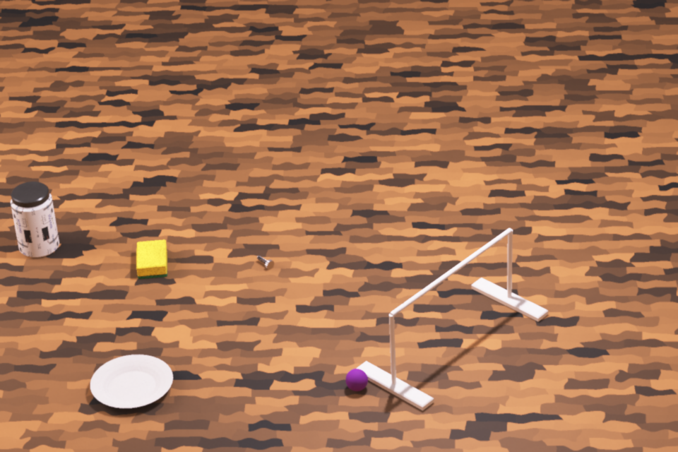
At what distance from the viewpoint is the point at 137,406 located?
3116mm

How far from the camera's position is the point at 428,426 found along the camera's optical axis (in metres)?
3.063

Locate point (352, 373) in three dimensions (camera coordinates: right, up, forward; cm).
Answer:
(2.3, -26.0, 312.9)

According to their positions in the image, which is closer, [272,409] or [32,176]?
[272,409]

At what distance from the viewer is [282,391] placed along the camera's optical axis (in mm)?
3156

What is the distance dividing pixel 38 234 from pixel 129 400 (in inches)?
19.66

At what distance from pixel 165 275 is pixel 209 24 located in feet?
3.350

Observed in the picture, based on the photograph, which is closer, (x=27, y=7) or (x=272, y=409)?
(x=272, y=409)

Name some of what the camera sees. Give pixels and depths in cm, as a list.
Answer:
- plate (131, 381): 319.3 cm
- sponge (152, 259): 345.4 cm

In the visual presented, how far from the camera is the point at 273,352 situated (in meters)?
3.249

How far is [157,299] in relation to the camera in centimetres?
339.5

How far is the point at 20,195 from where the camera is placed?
11.375ft

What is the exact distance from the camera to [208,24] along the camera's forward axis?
4289 millimetres

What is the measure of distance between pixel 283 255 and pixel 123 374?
1.485 feet

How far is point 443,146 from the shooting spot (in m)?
3.793

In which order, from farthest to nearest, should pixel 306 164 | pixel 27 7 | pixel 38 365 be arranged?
pixel 27 7, pixel 306 164, pixel 38 365

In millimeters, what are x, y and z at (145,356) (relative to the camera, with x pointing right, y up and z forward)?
(-351, -237, 3229)

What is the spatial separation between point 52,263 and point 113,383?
16.34 inches
